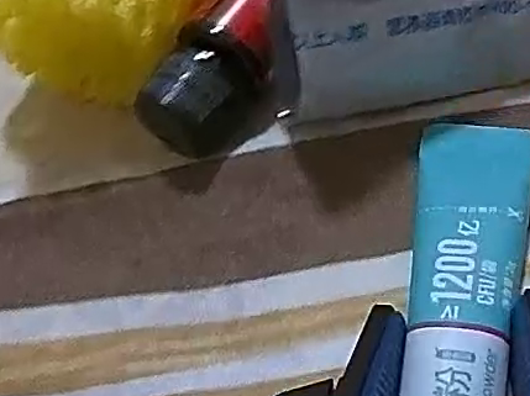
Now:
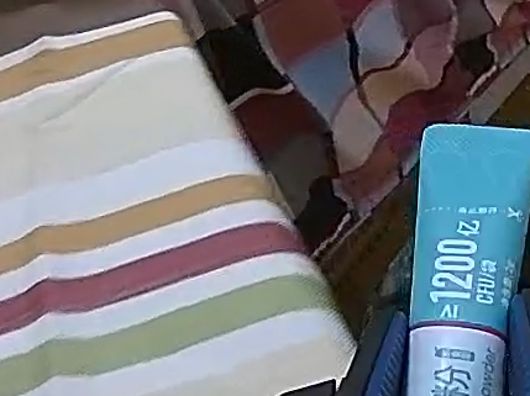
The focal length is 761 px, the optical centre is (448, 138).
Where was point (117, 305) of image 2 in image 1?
out of view
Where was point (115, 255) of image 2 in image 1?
out of view
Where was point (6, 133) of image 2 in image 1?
out of view
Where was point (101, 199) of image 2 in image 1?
out of view
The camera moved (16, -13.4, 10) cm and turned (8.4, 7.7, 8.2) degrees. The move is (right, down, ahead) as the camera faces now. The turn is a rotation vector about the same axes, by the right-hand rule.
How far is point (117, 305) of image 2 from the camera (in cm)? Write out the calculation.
Match in image 1: out of view, so can't triangulate
Depth by eye ≈ 17.3 cm
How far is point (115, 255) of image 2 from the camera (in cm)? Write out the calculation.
Match in image 1: out of view, so can't triangulate
Depth by eye ≈ 18.5 cm
